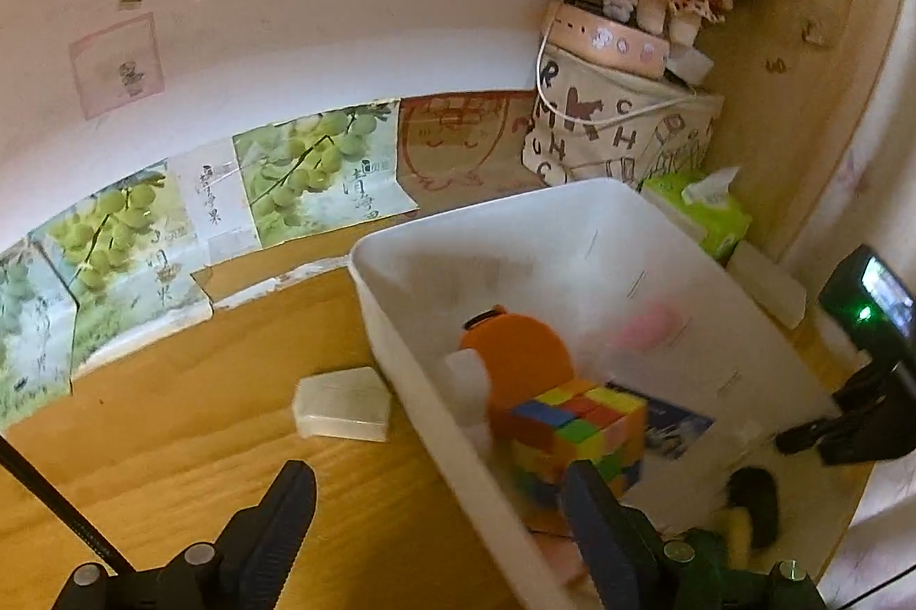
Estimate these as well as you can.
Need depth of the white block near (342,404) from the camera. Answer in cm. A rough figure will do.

around 25 cm

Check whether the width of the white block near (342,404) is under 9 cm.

yes

